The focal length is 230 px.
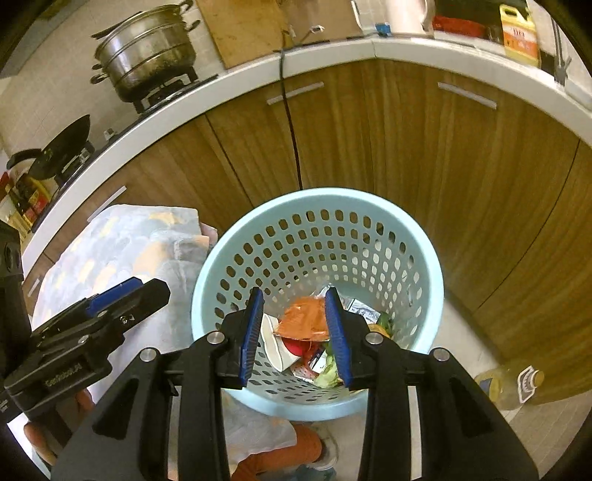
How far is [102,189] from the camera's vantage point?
35.9 centimetres

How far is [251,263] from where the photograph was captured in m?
0.326

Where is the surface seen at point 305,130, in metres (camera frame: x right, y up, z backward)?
(0.026, 0.270, -0.508)

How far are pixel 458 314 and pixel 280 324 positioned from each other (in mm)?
707

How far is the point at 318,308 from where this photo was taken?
33.7 cm

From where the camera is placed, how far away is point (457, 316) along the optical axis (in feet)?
2.099

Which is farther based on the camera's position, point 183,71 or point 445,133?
point 183,71

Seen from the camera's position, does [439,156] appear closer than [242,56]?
Yes

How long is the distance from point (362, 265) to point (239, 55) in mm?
921

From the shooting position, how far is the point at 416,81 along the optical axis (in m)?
0.371

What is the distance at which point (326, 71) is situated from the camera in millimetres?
417

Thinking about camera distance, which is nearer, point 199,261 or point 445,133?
point 199,261

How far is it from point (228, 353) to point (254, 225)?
0.803 feet

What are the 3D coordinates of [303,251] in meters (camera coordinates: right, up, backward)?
(0.013, -0.015, -0.366)

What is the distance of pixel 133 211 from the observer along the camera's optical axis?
307 mm

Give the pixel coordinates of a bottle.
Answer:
[507, 385]

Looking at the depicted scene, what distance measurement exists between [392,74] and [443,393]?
2.053ft

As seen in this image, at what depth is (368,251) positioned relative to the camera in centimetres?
32.0
